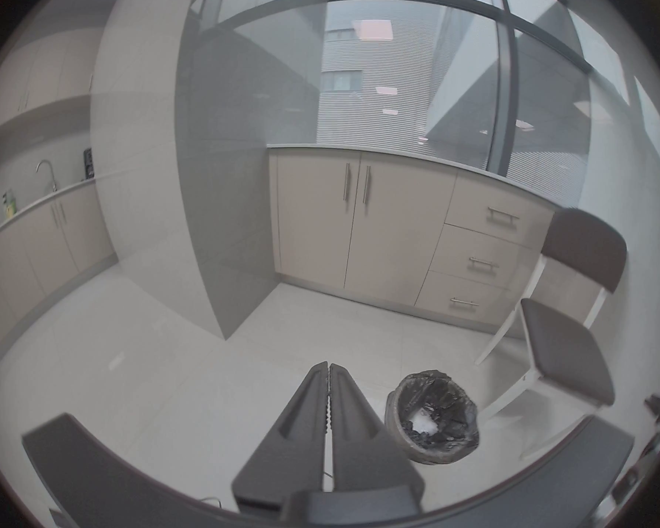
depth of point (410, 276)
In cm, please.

85.8 cm

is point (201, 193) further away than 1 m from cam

No

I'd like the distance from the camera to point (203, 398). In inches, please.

20.9 in

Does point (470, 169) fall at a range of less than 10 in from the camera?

No

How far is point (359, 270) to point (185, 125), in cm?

87.6 cm

